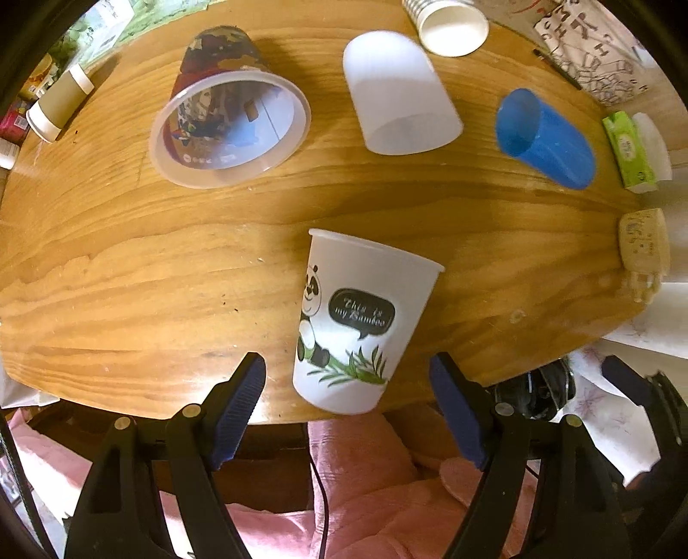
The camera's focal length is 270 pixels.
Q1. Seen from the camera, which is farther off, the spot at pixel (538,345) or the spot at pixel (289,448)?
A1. The spot at pixel (289,448)

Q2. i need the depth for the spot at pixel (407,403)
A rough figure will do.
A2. 18 centimetres

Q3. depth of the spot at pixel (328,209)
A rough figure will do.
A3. 17 centimetres

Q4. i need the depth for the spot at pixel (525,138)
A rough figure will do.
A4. 15 centimetres

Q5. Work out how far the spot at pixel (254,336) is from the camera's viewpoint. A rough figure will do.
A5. 17 centimetres

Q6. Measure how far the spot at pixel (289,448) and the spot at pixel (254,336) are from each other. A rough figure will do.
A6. 88 centimetres

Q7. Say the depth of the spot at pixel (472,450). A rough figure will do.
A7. 7 centimetres

